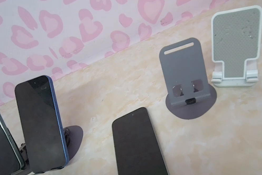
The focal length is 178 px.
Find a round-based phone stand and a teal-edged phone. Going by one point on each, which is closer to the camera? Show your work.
Round-based phone stand: pixel (73, 141), depth ≈ 34.4 cm
Teal-edged phone: pixel (141, 157), depth ≈ 26.3 cm
Comparison: 26.3 < 34.4
Closer: teal-edged phone
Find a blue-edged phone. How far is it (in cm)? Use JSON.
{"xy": [41, 125], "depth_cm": 29.7}
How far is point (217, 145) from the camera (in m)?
0.24
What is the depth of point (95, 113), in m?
0.37
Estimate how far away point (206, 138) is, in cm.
25.5
